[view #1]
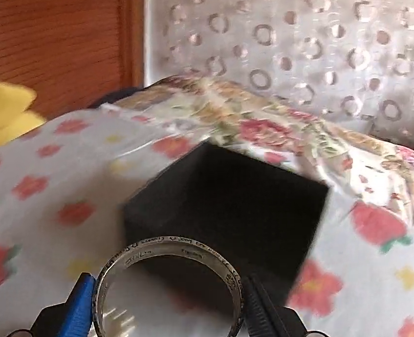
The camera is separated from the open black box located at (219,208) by 0.3 m.
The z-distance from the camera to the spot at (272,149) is 1.0 m.
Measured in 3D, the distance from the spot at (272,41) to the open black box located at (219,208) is 1.8 m.
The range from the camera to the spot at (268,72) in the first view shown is 2.0 m.
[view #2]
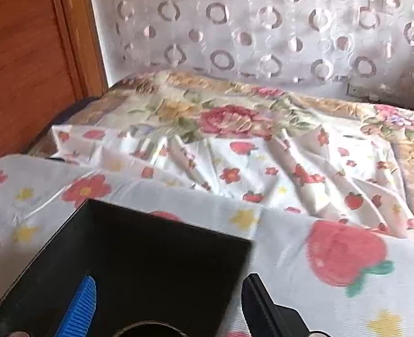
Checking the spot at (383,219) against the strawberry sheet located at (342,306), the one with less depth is the strawberry sheet located at (342,306).
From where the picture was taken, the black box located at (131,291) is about 0.2 m away.
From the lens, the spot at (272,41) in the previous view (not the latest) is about 1.8 m away.
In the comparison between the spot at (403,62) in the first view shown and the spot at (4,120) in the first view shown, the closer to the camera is the spot at (4,120) in the first view shown.
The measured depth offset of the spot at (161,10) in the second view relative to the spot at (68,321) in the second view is 1.7 m.
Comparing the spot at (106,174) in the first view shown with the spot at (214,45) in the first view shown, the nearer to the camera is the spot at (106,174) in the first view shown.
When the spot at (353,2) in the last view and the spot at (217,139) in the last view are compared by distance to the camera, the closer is the spot at (217,139) in the last view.
